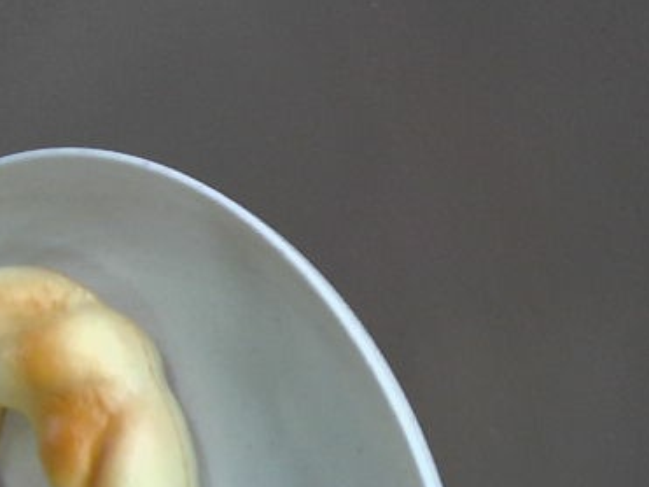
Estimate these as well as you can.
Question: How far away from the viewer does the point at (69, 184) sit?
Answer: approximately 8.5 in

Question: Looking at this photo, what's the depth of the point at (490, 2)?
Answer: approximately 11.3 in

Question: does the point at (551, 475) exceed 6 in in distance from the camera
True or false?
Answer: true

